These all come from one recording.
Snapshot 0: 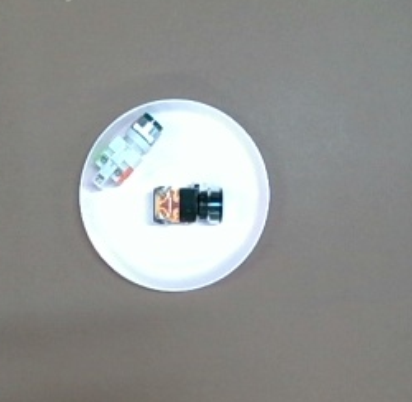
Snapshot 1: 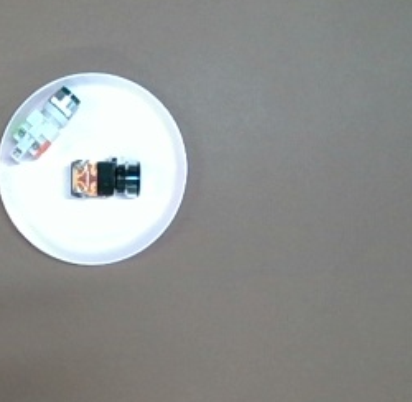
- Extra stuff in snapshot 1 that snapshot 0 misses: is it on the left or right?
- Right.
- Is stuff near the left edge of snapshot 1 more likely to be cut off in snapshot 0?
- No.
